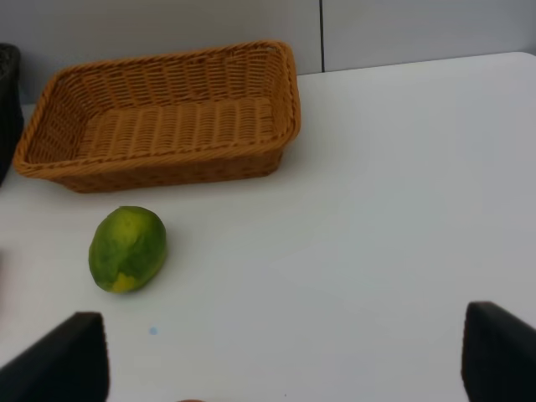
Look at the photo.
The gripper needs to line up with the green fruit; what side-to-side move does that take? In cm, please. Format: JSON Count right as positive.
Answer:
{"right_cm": -12.3}
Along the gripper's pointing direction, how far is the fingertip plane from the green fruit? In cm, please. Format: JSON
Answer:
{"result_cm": 28.7}
